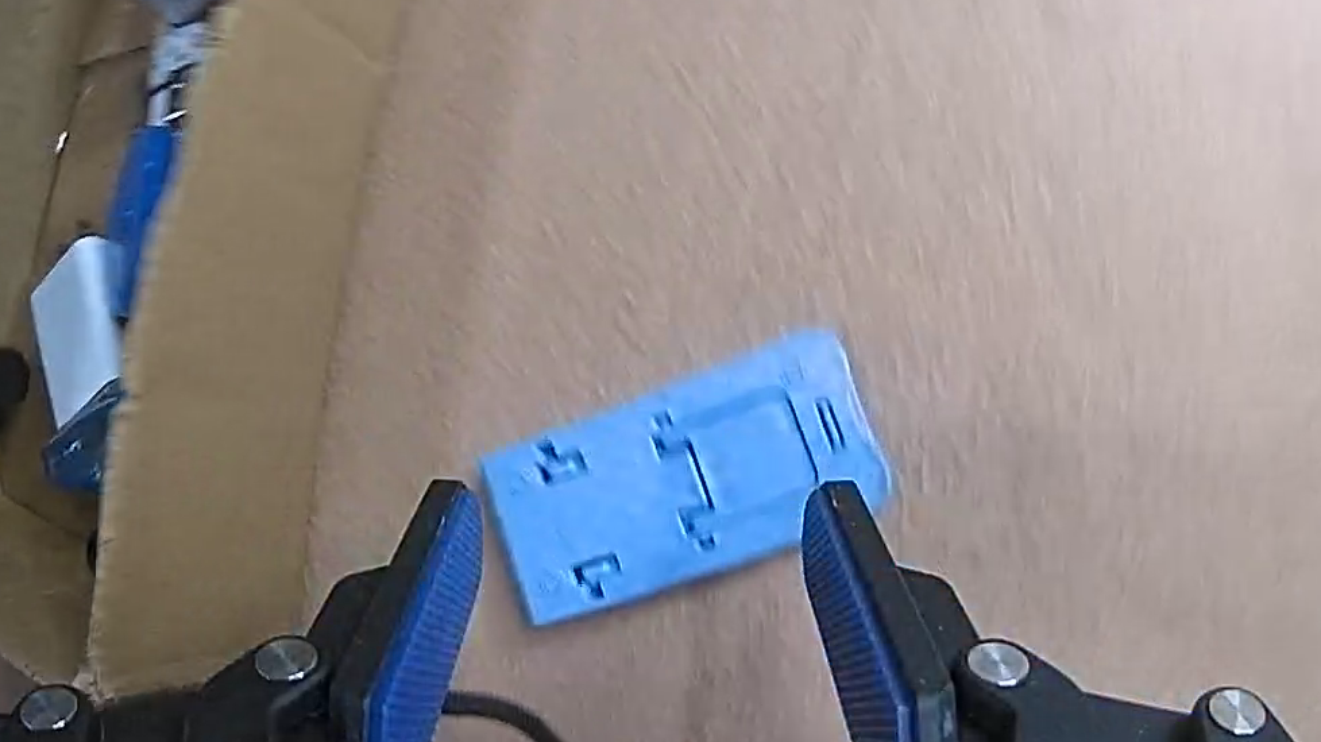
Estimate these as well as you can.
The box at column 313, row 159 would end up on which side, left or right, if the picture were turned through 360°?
left
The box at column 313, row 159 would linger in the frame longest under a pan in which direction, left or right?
left
